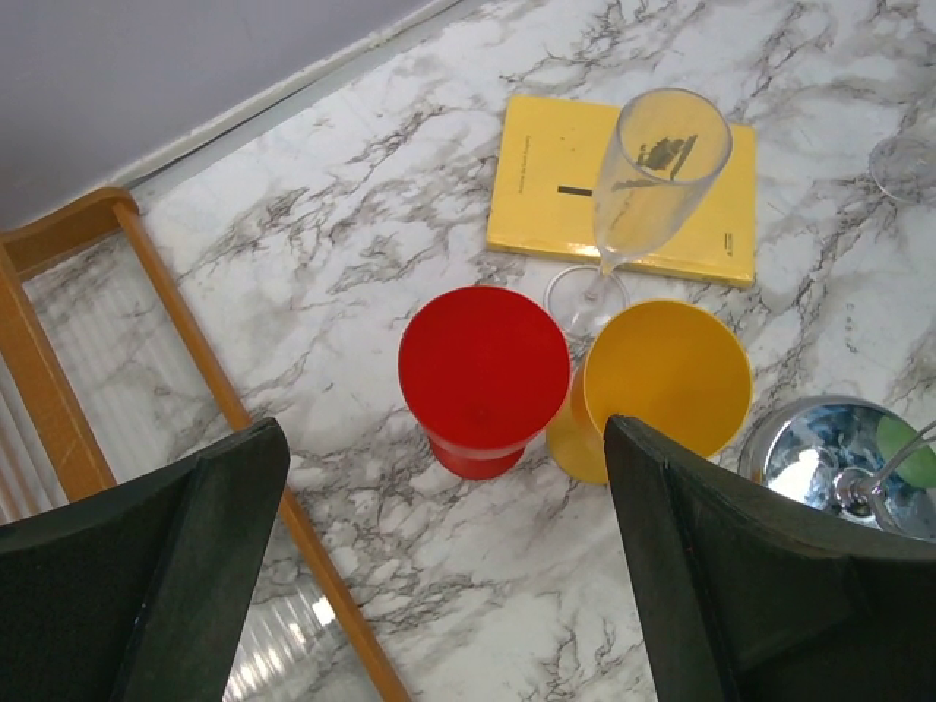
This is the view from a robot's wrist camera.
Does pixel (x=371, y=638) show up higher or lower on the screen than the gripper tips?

In the 2D image, pixel (x=371, y=638) appears lower than the gripper tips.

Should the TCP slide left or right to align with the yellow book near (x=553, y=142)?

From what I can see, right.

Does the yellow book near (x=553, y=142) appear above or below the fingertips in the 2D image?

The yellow book near (x=553, y=142) appears above the fingertips in the 2D image.

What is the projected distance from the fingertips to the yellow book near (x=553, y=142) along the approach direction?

Around 373 mm to go.

